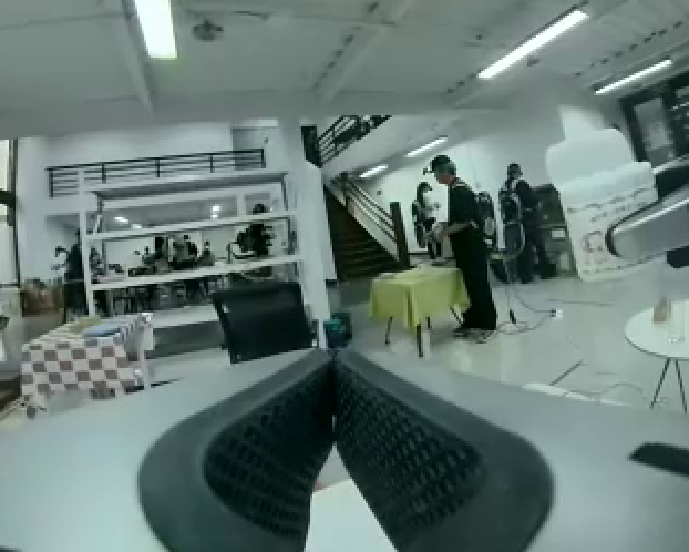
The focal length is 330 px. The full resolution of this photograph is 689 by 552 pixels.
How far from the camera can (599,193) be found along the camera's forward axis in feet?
0.69

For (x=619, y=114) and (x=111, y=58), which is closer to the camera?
(x=111, y=58)

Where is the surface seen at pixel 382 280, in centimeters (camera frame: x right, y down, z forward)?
(38.1, 5.1, 346.0)

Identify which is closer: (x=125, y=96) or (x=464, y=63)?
(x=125, y=96)

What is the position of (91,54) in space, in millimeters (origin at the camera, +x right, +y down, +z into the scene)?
(-2217, -1778, 2040)

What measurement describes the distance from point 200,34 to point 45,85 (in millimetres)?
2077

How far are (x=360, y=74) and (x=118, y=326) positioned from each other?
11.702 feet

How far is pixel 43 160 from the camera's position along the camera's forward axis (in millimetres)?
5923

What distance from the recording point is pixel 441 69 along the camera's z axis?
3.71 meters

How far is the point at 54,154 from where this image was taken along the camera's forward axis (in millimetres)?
5886

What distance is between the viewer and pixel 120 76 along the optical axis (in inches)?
98.84

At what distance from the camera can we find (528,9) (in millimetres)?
2498

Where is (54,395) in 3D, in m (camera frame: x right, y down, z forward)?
(-1.722, 0.837, 1.703)

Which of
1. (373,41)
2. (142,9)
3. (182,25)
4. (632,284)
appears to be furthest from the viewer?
(632,284)

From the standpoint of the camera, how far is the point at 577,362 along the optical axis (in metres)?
2.37

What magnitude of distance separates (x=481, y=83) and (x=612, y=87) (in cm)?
251.3

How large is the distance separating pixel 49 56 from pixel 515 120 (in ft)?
19.70

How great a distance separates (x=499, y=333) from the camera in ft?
10.93

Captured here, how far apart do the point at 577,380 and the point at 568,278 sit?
2.89 m

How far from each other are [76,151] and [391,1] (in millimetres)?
7802

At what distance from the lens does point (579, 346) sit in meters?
2.60

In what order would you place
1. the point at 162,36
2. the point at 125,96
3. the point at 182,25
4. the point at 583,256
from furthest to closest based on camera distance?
the point at 125,96 → the point at 182,25 → the point at 162,36 → the point at 583,256

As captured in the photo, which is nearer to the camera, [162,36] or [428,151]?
[162,36]
